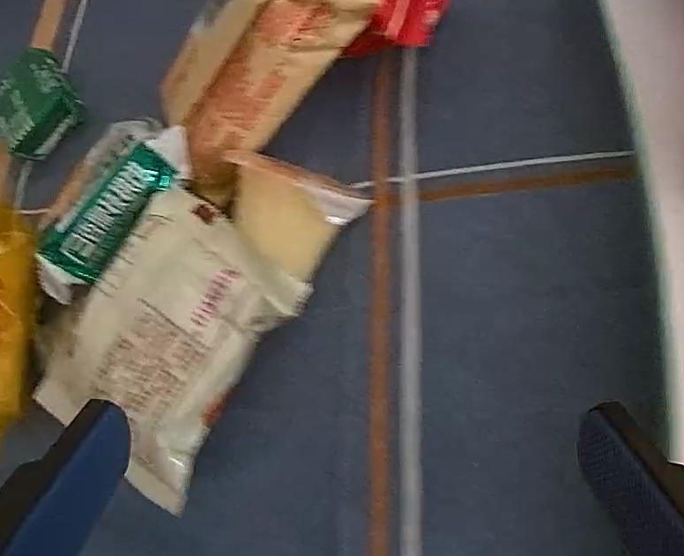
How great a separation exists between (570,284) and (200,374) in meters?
0.110

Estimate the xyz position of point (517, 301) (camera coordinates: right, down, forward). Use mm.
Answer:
(52, 7, 154)

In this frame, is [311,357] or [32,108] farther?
[32,108]

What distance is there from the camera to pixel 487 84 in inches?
6.85

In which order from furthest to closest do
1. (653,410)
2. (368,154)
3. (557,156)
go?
(368,154)
(557,156)
(653,410)

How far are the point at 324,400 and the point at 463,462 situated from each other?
0.046 meters

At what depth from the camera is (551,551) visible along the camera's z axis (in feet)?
0.429

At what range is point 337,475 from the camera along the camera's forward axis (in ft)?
0.515

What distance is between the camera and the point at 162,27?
23.6cm

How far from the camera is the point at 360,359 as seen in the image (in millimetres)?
165

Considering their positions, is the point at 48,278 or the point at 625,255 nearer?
the point at 625,255

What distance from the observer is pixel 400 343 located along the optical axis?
0.532 feet

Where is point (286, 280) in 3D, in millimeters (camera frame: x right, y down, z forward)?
(-16, 1, 151)

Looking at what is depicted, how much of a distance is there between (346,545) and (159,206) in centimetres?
12.2

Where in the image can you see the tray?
(642,118)

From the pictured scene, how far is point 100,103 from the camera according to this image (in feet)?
0.775

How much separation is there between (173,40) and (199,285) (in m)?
0.144

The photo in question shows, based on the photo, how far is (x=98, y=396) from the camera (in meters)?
0.149
